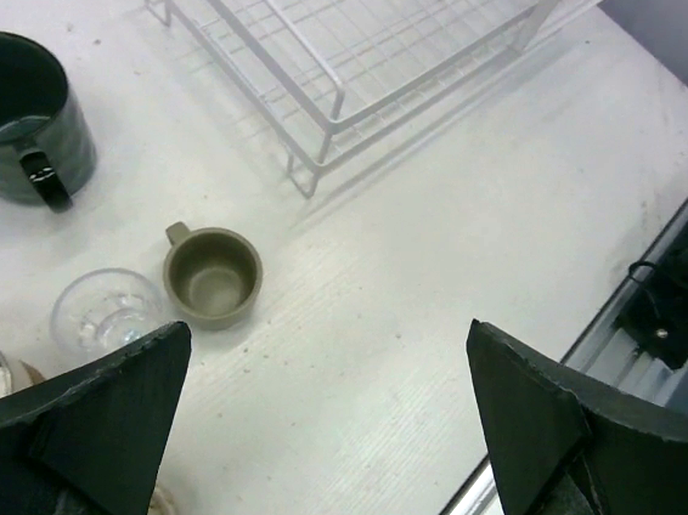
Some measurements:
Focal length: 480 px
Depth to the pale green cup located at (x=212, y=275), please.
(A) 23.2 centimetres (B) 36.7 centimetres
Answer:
B
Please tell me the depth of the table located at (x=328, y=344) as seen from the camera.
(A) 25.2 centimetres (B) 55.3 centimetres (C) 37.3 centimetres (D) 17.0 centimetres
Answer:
C
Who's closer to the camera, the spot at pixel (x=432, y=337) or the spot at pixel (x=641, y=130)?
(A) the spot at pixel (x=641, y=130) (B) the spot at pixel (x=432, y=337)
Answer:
B
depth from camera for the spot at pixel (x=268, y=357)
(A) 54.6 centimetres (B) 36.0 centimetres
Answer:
B
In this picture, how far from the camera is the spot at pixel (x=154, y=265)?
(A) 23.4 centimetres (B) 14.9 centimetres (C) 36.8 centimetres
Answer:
C
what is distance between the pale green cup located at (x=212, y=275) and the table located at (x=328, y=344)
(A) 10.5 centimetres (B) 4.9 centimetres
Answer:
A
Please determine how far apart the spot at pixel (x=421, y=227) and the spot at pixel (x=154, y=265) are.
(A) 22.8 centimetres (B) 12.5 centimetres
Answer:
A
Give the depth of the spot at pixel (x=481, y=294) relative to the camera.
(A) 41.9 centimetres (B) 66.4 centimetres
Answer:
A
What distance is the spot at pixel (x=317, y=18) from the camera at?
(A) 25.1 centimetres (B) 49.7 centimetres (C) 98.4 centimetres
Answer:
B
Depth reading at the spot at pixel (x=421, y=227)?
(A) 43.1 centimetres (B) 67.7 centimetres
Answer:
A
